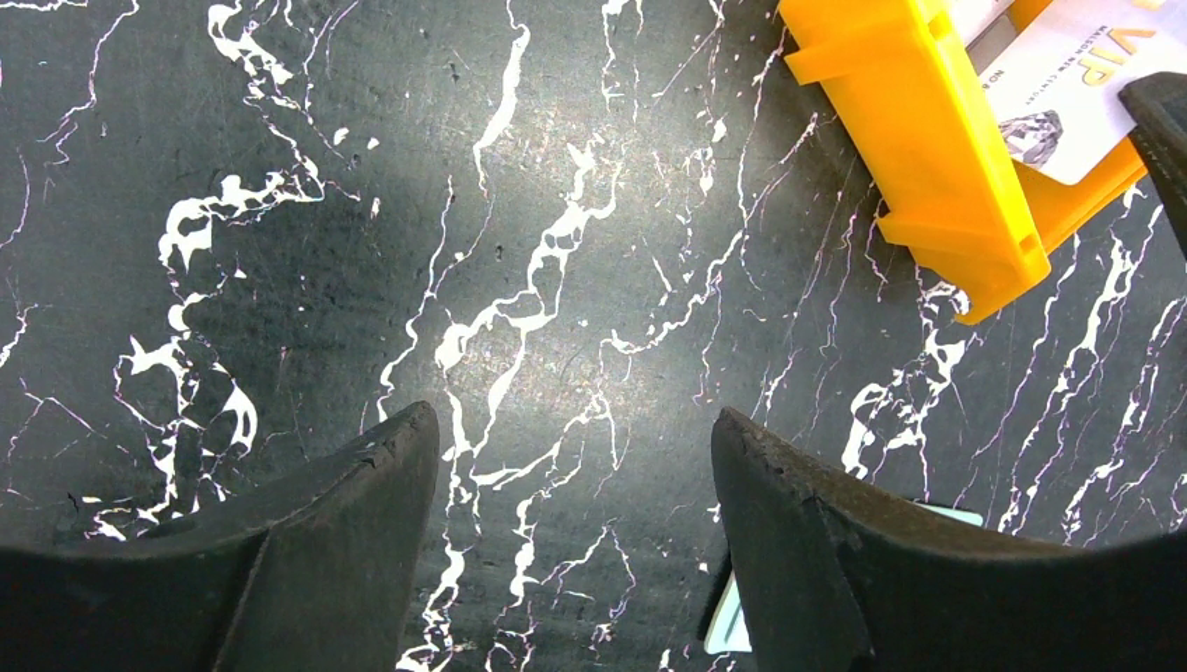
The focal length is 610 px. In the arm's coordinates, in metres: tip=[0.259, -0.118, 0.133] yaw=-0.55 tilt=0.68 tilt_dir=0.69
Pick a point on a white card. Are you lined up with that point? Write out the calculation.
White card: pixel (1098, 42)
Going straight down, the gripper lands at: (505, 319)
Gap right in the image ≈ 0.205 m
Gap up in the image ≈ 0.107 m
Image right, in the arm's axes = (cos(yaw), sin(yaw)) = (cos(-0.55), sin(-0.55)) = (0.853, -0.523)
Image up, in the arm's axes = (-sin(yaw), cos(yaw)) = (0.523, 0.853)
Move = gap right × image right + gap up × image up = 0.205 × (0.853, -0.523) + 0.107 × (0.523, 0.853) = (0.231, -0.016) m
Goal = tip + move = (0.259, -0.118) + (0.231, -0.016) = (0.490, -0.134) m
Distance to move = √(0.231² + (-0.016)²) = 0.232 m
Lined up (within 0.02 m)? 0.232 ≥ 0.02, so no
